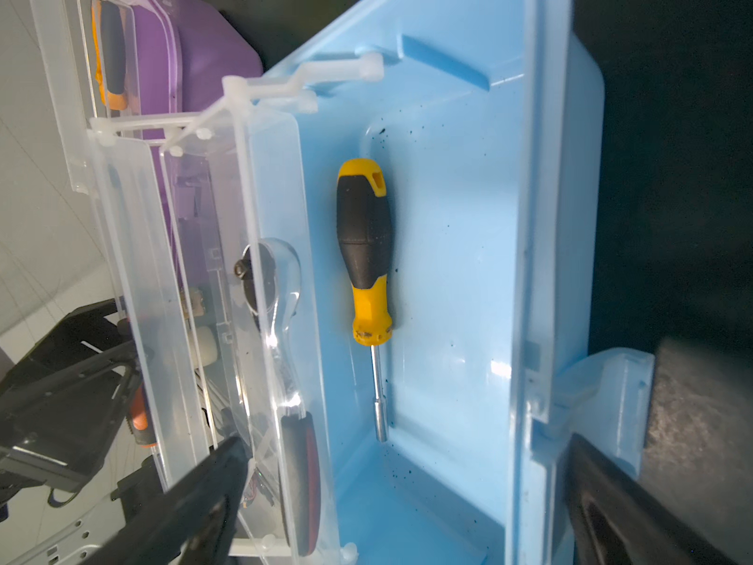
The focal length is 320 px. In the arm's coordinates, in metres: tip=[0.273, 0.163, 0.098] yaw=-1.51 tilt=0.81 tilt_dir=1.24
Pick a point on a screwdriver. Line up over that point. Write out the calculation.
Screwdriver: at (365, 222)
Going straight down, the gripper lands at: (514, 366)
Gap right in the image ≈ -0.072 m
Gap up in the image ≈ 0.065 m
Image right, in the arm's axes = (cos(yaw), sin(yaw)) = (cos(-1.51), sin(-1.51)) = (0.061, -0.998)
Image up, in the arm's axes = (-sin(yaw), cos(yaw)) = (0.998, 0.061)
Move = gap right × image right + gap up × image up = -0.072 × (0.061, -0.998) + 0.065 × (0.998, 0.061) = (0.060, 0.076) m
New position = tip + move = (0.273, 0.163) + (0.060, 0.076) = (0.333, 0.239) m
Length of the move = √(0.060² + 0.076²) = 0.097 m
Lined up already (within 0.02 m)? 0.097 ≥ 0.02, so no
